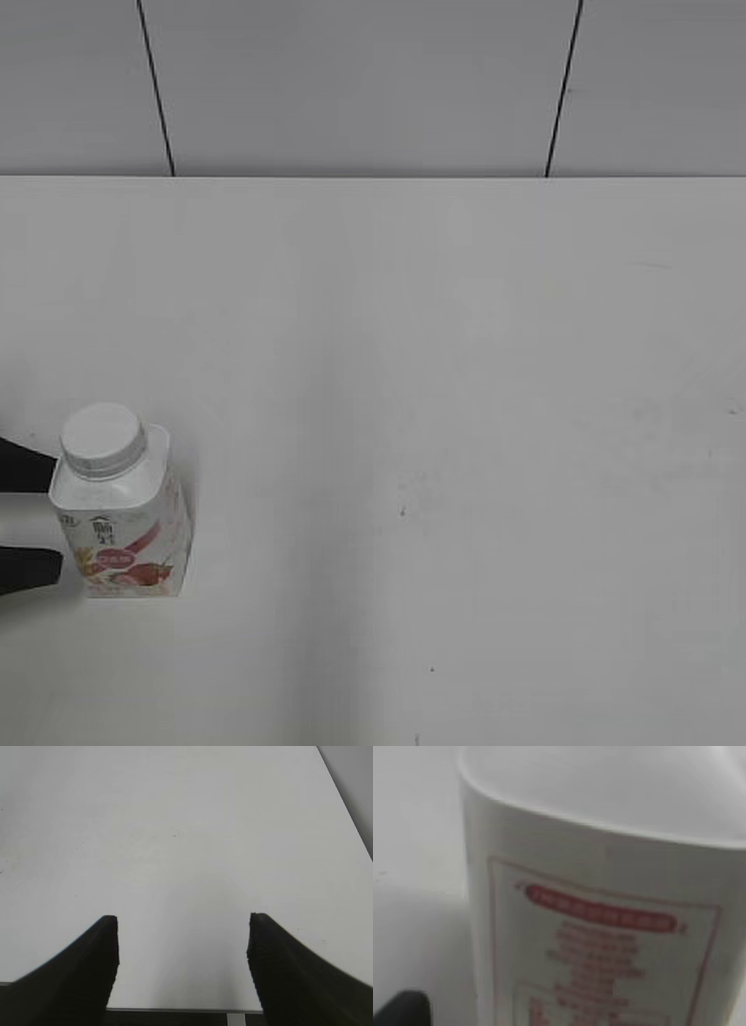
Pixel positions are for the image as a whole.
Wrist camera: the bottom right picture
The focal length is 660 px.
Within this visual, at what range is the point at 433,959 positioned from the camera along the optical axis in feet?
0.635

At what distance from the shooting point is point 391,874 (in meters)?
0.209

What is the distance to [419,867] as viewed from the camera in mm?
212

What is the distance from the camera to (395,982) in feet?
0.614

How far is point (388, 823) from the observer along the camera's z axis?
0.728 ft

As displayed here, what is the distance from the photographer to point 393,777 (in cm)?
23.6

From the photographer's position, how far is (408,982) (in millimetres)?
187

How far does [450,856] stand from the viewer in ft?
0.713

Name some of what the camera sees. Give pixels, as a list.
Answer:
- bottle (625, 906)
